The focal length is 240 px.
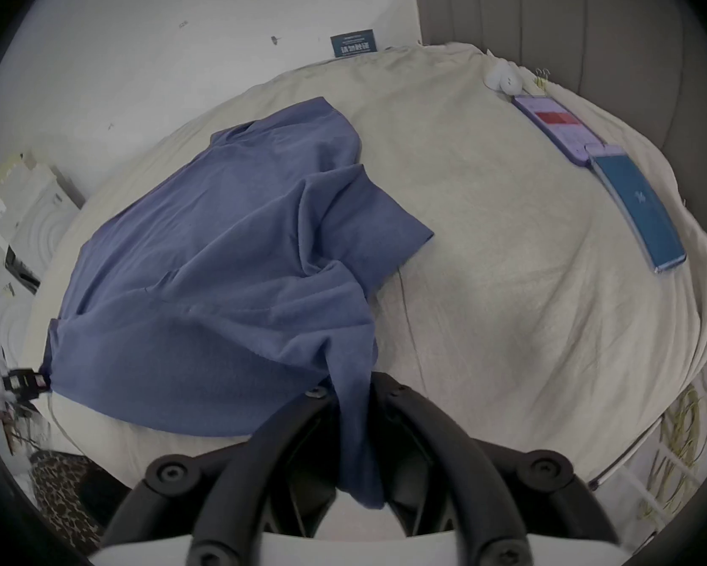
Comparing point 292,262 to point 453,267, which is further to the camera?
point 292,262

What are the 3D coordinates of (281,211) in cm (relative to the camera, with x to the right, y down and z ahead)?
(-5.4, -5.3, 17.0)

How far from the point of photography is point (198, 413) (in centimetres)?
12.8

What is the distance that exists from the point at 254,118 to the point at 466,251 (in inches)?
16.84

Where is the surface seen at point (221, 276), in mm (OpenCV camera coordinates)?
(-100, -4, 165)

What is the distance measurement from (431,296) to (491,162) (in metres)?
0.14

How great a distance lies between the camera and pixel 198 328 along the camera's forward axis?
0.492 feet

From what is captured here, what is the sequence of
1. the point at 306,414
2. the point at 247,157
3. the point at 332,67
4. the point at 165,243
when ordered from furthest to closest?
the point at 332,67 > the point at 247,157 > the point at 165,243 > the point at 306,414

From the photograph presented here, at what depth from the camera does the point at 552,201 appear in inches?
5.39

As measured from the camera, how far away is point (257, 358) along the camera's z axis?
5.31 inches

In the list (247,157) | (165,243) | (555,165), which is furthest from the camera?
(247,157)

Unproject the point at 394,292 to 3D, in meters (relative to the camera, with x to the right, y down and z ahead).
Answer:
(0.023, 0.005, 0.137)

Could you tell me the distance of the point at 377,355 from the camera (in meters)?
0.12

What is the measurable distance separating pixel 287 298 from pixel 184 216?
0.20 m

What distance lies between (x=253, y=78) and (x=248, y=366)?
3.726ft

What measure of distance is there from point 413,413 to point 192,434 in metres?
0.16

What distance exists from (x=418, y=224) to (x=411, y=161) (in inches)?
2.93

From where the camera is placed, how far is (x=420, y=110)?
23.0cm

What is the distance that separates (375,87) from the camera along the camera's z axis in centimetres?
30.1

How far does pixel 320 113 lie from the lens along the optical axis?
26.5 centimetres

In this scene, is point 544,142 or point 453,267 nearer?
point 453,267

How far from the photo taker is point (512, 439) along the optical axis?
3.29 inches

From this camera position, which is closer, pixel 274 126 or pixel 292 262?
pixel 292 262
